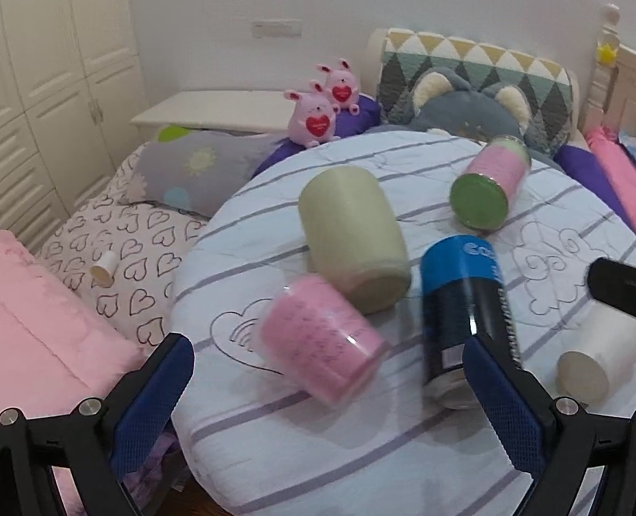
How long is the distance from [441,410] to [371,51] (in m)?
1.093

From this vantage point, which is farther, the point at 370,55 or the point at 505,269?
the point at 370,55

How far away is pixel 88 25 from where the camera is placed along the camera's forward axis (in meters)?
1.055

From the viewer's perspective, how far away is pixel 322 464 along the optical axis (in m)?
0.174

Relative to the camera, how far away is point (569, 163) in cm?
72.2

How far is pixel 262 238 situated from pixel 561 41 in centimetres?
120.7

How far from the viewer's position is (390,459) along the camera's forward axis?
0.174m

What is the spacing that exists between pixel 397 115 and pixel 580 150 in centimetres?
60.2

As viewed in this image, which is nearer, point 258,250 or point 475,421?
point 475,421

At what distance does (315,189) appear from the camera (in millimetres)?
265

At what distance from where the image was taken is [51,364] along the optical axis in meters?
0.417

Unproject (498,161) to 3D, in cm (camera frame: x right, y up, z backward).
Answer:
(18.6, 9.9, -30.1)

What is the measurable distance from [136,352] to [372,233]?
49.8cm

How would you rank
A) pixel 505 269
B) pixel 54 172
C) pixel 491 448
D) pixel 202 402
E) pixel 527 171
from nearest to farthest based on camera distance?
1. pixel 491 448
2. pixel 202 402
3. pixel 505 269
4. pixel 527 171
5. pixel 54 172

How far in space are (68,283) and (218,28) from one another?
4.018 ft

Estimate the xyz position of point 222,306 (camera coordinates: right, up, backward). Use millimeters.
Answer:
(-77, -39, -263)

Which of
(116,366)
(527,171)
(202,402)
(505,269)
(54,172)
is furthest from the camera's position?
(54,172)

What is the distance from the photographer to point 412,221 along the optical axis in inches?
13.04

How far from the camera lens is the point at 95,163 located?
1464 millimetres

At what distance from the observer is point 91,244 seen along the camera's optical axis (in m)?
0.957

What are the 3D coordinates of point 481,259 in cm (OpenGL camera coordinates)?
(11.2, -0.2, -21.0)

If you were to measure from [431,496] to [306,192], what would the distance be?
24.2 cm

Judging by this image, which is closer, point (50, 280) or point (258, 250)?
point (258, 250)
